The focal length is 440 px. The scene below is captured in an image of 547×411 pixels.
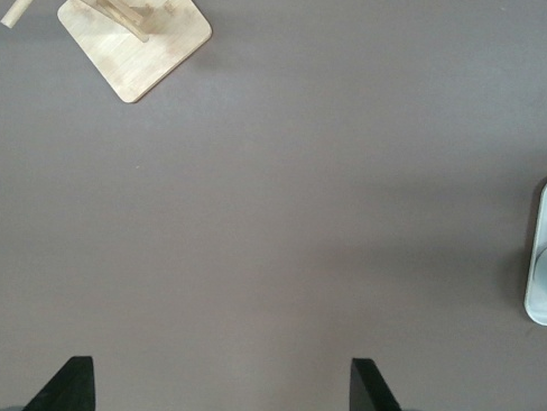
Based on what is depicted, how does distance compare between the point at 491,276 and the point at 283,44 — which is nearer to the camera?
the point at 283,44

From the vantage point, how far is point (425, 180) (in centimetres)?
62.1

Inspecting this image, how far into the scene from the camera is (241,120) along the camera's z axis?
617 millimetres

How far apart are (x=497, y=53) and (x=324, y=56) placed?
225mm

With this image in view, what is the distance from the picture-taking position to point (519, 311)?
0.648 meters

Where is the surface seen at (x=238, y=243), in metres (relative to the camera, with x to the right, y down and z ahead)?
(-0.053, 0.056, 0.647)

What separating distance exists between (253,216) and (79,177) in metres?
0.270

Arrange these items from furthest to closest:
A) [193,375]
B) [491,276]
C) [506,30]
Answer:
1. [193,375]
2. [491,276]
3. [506,30]

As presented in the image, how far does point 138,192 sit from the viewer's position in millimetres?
640

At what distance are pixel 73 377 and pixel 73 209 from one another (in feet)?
1.893

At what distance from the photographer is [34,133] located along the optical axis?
631 millimetres

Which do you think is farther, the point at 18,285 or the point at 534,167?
the point at 18,285

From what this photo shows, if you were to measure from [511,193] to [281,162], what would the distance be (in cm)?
32.2

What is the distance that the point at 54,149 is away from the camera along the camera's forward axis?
2.081ft

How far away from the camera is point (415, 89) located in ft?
1.972

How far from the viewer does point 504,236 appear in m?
0.630

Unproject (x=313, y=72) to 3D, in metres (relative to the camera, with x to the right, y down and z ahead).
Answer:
(0.054, -0.181, 0.602)

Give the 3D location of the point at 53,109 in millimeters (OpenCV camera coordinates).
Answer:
(-325, -141, 624)

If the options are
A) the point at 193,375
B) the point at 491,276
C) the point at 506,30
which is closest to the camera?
the point at 506,30

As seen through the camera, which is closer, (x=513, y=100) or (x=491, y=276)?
(x=513, y=100)

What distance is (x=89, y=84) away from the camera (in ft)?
2.023

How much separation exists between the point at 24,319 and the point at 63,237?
163 mm

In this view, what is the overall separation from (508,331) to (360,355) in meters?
0.219
